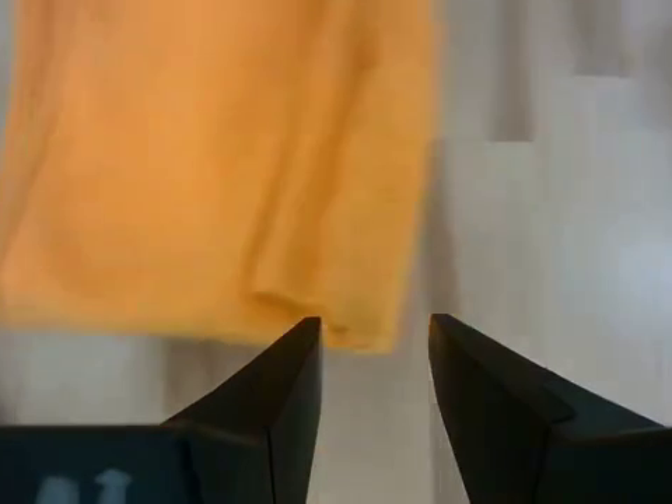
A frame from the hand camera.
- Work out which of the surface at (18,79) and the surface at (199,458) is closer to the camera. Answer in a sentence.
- Of the surface at (18,79) and the surface at (199,458), the shallower in depth is the surface at (199,458).
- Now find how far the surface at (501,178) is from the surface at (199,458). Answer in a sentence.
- The segment joining the surface at (199,458) and the surface at (501,178) has a length of 154 mm.
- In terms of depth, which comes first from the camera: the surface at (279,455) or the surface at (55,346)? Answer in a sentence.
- Out of the surface at (279,455) and the surface at (55,346), closest to the camera is the surface at (279,455).
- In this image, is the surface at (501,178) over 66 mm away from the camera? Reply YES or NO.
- YES
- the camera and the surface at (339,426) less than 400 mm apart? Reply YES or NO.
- YES
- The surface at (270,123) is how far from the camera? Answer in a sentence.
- Relative to the camera, the surface at (270,123) sits at a depth of 148 mm.
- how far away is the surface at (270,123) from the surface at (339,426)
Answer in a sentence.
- The surface at (339,426) and the surface at (270,123) are 103 mm apart.
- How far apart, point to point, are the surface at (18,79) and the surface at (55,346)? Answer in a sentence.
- The distance of the surface at (18,79) from the surface at (55,346) is about 85 mm.
